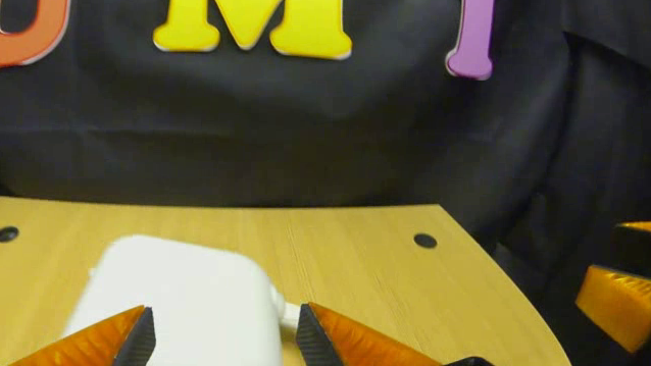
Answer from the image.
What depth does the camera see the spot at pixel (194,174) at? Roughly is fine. Close to 0.56 meters.
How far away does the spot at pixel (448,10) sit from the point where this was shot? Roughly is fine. Maybe 0.53 meters.
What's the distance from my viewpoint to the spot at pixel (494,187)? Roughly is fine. The camera is 0.78 meters from the spot at pixel (494,187).
